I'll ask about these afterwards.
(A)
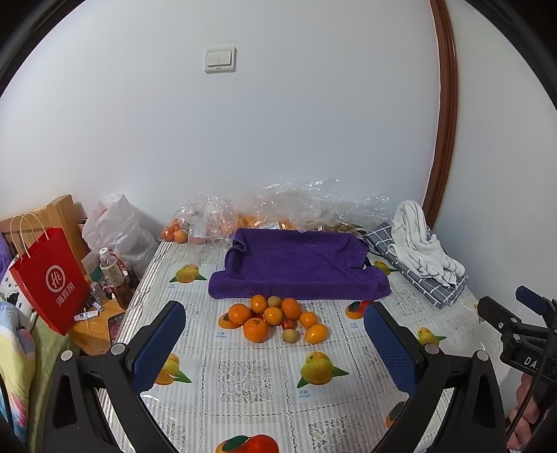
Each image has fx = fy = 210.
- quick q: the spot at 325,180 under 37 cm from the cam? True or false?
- false
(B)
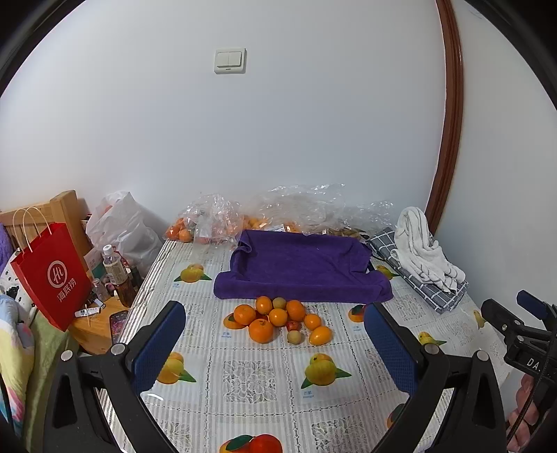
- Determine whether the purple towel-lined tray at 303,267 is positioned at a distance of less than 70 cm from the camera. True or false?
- true
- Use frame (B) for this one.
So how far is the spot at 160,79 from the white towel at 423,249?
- 90.2 cm
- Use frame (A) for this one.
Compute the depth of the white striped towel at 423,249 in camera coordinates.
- 46.7 cm
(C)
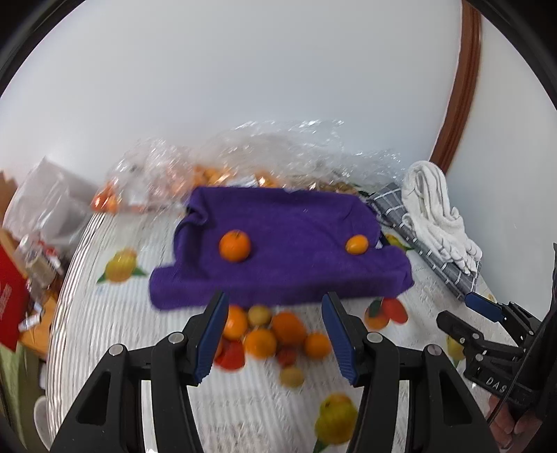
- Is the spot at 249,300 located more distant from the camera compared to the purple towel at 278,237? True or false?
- false
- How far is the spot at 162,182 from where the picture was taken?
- 32.7 cm
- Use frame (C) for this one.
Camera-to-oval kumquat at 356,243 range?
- 32.7 cm
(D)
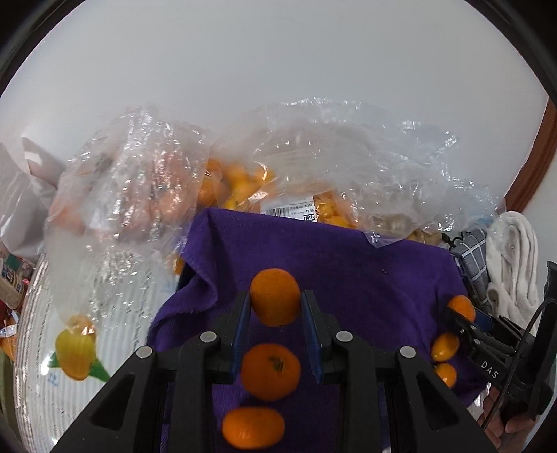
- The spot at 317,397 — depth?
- 13.5 cm
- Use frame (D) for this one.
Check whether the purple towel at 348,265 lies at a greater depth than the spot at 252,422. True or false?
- true
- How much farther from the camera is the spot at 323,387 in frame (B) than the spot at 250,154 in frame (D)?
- 5.6 cm
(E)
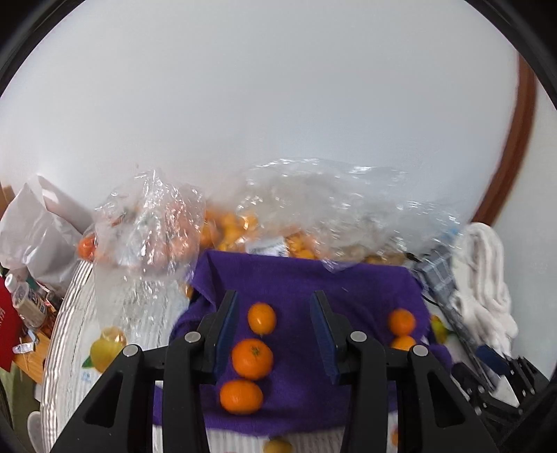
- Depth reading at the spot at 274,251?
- 29.7 cm
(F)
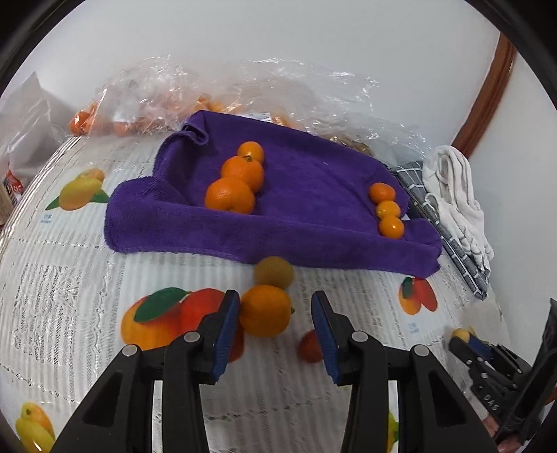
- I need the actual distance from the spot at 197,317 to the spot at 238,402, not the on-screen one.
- 6.1 cm
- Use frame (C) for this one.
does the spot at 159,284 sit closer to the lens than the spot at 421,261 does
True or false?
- true
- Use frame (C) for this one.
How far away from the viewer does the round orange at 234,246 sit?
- 27.6 cm
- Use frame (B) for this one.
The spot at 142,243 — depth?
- 59.2 cm
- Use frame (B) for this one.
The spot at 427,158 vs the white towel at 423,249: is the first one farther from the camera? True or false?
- true
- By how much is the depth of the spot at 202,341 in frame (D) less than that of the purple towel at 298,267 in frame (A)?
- 43.7 cm
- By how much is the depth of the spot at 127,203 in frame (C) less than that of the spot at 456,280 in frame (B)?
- 12.3 cm
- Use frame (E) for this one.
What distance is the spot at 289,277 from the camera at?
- 29.1 cm
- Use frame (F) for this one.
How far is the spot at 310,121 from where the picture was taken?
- 31.5 cm
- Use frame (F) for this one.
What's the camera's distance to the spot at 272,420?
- 9.8 cm
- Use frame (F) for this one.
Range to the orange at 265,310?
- 11.8 cm
